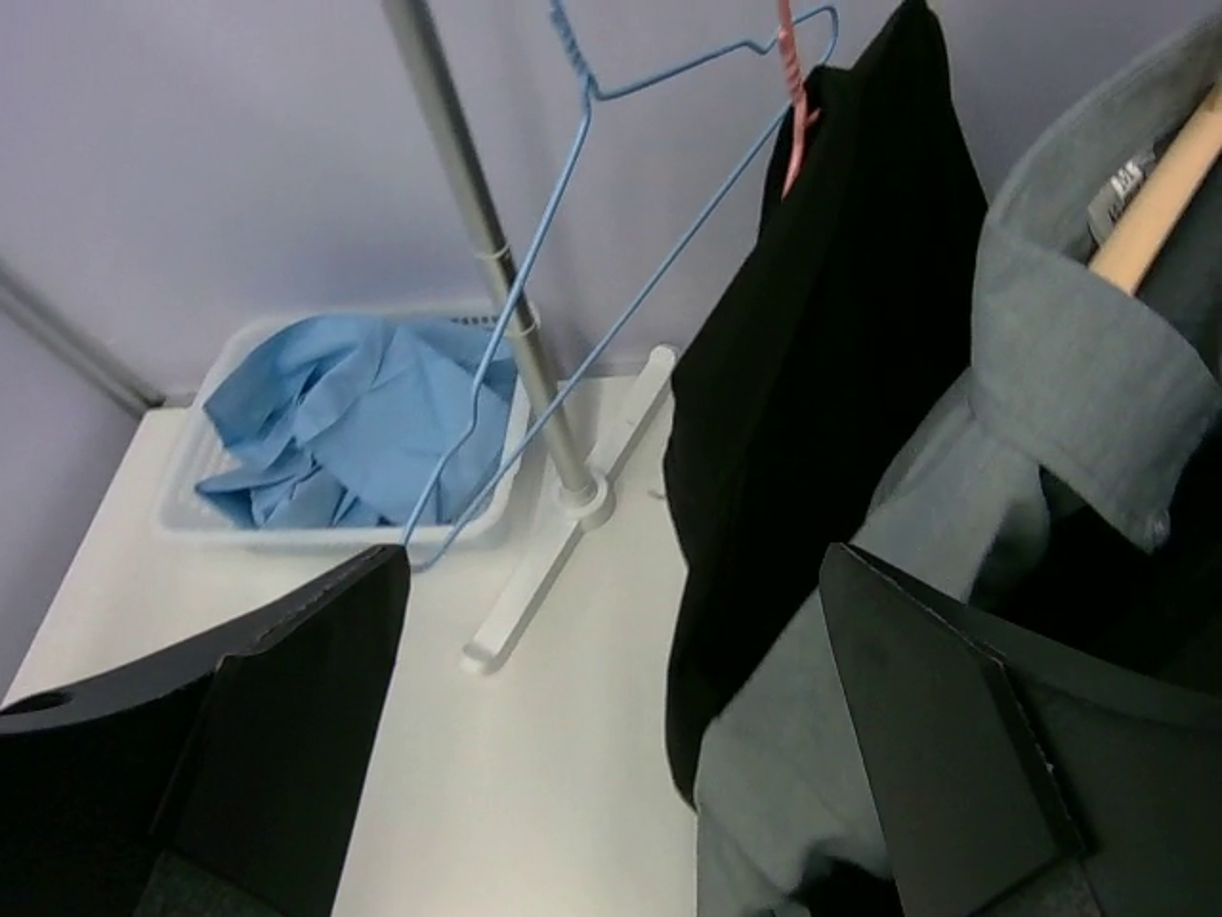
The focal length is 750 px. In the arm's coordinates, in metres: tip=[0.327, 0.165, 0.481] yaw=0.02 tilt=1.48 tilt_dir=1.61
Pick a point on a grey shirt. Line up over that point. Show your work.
Grey shirt: pixel (1089, 400)
Spot straight below the gripper: (755, 860)
Gap right in the image ≈ 0.115 m
Gap up in the image ≈ 0.050 m
Image right, in the arm's axes = (cos(yaw), sin(yaw)) = (cos(0.02), sin(0.02)) = (1.000, 0.020)
Image up, in the arm's axes = (-sin(yaw), cos(yaw)) = (-0.020, 1.000)
Move = gap right × image right + gap up × image up = 0.115 × (1.000, 0.020) + 0.050 × (-0.020, 1.000) = (0.114, 0.052) m
Goal = tip + move = (0.327, 0.165) + (0.114, 0.052) = (0.441, 0.217) m
Length of the move = √(0.114² + 0.052²) = 0.125 m
Lined up already (within 0.02 m)? 0.125 ≥ 0.02, so no
